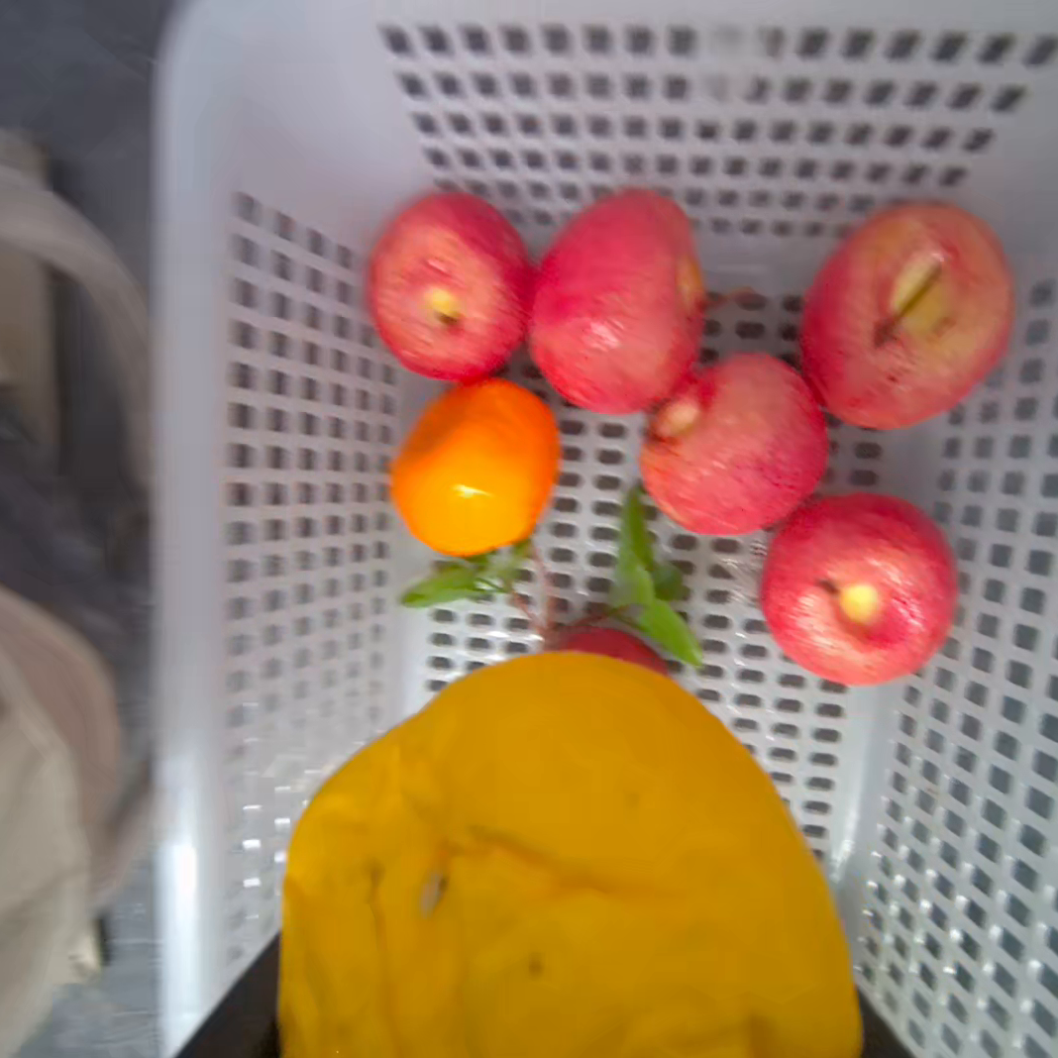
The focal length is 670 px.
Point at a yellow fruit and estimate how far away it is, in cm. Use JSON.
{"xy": [484, 873], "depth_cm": 6.4}
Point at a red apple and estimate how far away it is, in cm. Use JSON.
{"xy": [907, 303], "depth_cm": 19.0}
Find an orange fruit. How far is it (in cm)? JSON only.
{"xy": [478, 460], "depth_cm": 21.1}
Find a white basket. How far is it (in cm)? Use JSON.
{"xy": [1000, 794], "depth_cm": 20.3}
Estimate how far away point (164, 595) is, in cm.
18.2
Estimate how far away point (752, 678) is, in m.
0.269
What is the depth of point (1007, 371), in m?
0.209
